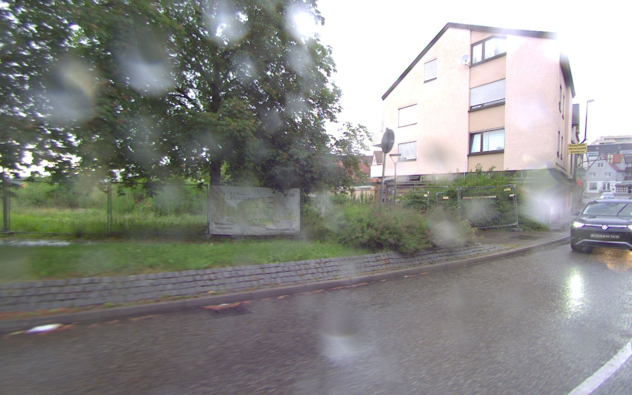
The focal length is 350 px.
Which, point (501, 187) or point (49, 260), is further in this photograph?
point (501, 187)

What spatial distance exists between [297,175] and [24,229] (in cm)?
1020

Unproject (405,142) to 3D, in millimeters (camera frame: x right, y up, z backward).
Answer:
(7025, 4159, -27372)

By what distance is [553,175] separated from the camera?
2089 centimetres

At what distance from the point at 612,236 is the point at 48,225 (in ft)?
64.4

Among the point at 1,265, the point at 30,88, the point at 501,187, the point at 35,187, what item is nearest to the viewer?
the point at 1,265

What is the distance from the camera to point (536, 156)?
18.6 meters

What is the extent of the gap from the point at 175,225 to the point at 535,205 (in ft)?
59.6

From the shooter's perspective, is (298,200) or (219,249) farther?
(298,200)

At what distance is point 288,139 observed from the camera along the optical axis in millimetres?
12189

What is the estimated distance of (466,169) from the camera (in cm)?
2248

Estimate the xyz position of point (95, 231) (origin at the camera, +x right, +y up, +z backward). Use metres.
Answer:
(-7.91, -1.18, -12.30)

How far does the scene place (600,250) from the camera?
10771 mm

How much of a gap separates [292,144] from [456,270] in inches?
268

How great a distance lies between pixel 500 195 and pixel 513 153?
4.53 m

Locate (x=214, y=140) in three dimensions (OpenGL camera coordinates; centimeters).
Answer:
(-299, 162, -1017)

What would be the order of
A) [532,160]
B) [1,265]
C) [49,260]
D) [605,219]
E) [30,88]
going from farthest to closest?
[532,160] → [605,219] → [30,88] → [49,260] → [1,265]

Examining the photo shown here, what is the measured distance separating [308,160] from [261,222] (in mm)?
3343

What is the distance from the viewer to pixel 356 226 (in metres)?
8.05

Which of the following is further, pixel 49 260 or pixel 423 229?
pixel 423 229

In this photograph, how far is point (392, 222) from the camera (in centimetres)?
827

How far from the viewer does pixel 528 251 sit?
34.9 ft

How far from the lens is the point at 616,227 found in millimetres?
10604
